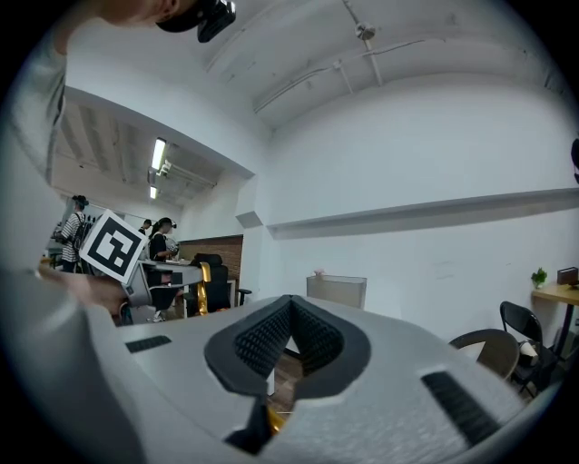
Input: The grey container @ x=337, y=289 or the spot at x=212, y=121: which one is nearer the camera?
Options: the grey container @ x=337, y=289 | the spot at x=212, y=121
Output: the grey container @ x=337, y=289
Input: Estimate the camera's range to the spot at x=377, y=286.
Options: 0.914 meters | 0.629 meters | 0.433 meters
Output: 0.914 meters
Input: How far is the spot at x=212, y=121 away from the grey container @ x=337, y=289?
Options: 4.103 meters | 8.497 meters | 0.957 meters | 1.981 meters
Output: 1.981 meters
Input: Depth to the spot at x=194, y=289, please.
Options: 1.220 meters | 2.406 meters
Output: 1.220 meters
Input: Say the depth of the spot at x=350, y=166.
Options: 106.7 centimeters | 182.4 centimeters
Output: 106.7 centimeters
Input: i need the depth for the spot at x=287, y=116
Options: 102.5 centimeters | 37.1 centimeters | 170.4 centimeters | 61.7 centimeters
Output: 170.4 centimeters
